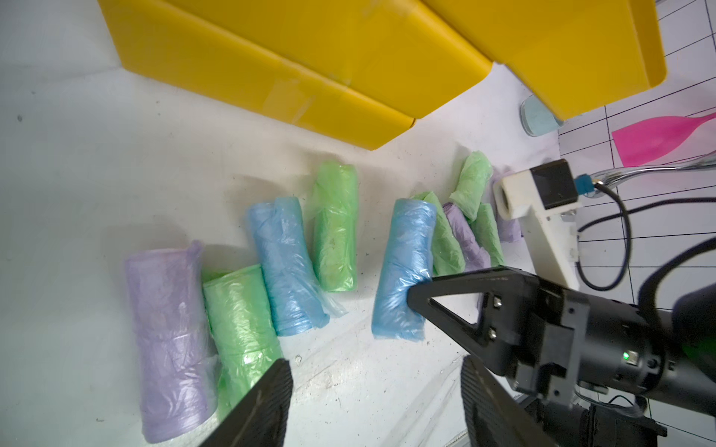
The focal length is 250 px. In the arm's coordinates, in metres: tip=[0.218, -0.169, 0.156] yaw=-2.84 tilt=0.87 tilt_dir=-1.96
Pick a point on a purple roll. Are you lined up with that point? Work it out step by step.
Purple roll: at (167, 333)
Spot straight below the gripper: (275, 319)
Offset right in the picture ≈ -0.064 m
Offset up in the picture ≈ 0.001 m
Picture right, in the arm's axes = (cos(yaw), sin(yaw)) = (cos(-2.84), sin(-2.84)) = (-0.955, -0.297)
Picture up, in the arm's axes = (-sin(yaw), cos(yaw)) = (0.297, -0.955)
Move = offset right × picture right + offset up × picture up = -0.064 × (-0.955, -0.297) + 0.001 × (0.297, -0.955) = (0.061, 0.018) m
Goal = tip + move = (0.218, -0.169) + (0.061, 0.018) = (0.279, -0.151) m
Distance to move = √(0.061² + 0.018²) = 0.064 m
Lined up (within 0.02 m)? 0.064 ≥ 0.02, so no
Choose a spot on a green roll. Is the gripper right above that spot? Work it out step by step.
Green roll: at (240, 321)
Spot straight below the gripper: (275, 319)
Offset right in the picture ≈ -0.025 m
Offset up in the picture ≈ 0.003 m
Picture right, in the arm's axes = (cos(yaw), sin(yaw)) = (cos(-2.84), sin(-2.84)) = (-0.955, -0.297)
Picture up, in the arm's axes = (-sin(yaw), cos(yaw)) = (0.297, -0.955)
Move = offset right × picture right + offset up × picture up = -0.025 × (-0.955, -0.297) + 0.003 × (0.297, -0.955) = (0.025, 0.005) m
Goal = tip + move = (0.218, -0.169) + (0.025, 0.005) = (0.243, -0.164) m
Distance to move = √(0.025² + 0.005²) = 0.025 m
Lined up (within 0.02 m)? 0.025 ≥ 0.02, so no
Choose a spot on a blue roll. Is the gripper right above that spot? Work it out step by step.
Blue roll: at (284, 267)
Spot straight below the gripper: (275, 319)
Offset right in the picture ≈ 0.004 m
Offset up in the picture ≈ 0.035 m
Picture right, in the arm's axes = (cos(yaw), sin(yaw)) = (cos(-2.84), sin(-2.84)) = (-0.955, -0.297)
Picture up, in the arm's axes = (-sin(yaw), cos(yaw)) = (0.297, -0.955)
Move = offset right × picture right + offset up × picture up = 0.004 × (-0.955, -0.297) + 0.035 × (0.297, -0.955) = (0.007, -0.035) m
Goal = tip + move = (0.218, -0.169) + (0.007, -0.035) = (0.225, -0.204) m
Distance to move = √(0.007² + (-0.035)²) = 0.036 m
Lined up (within 0.02 m)? 0.036 ≥ 0.02, so no
